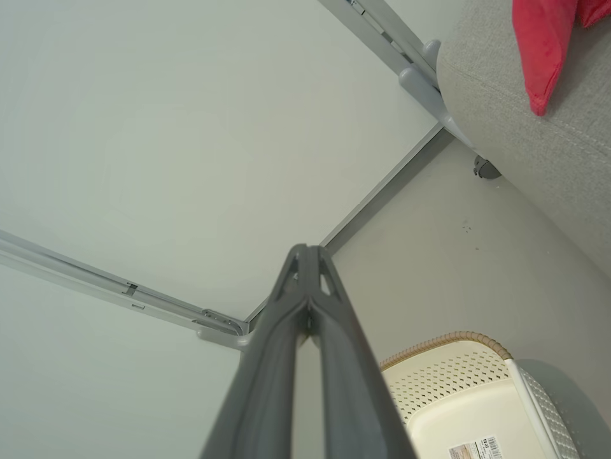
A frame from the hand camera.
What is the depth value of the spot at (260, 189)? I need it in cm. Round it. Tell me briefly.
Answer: The spot at (260, 189) lies at roughly 87 cm from the camera.
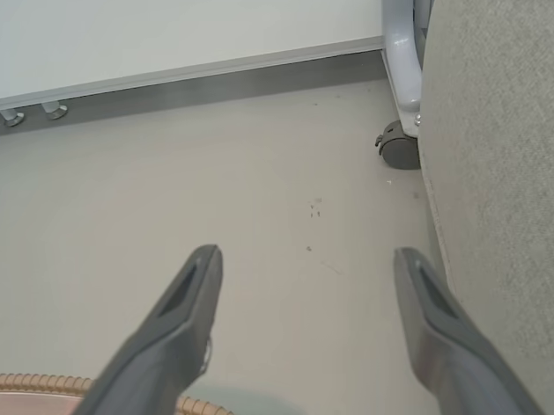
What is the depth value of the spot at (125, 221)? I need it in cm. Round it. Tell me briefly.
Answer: The spot at (125, 221) lies at roughly 62 cm from the camera.
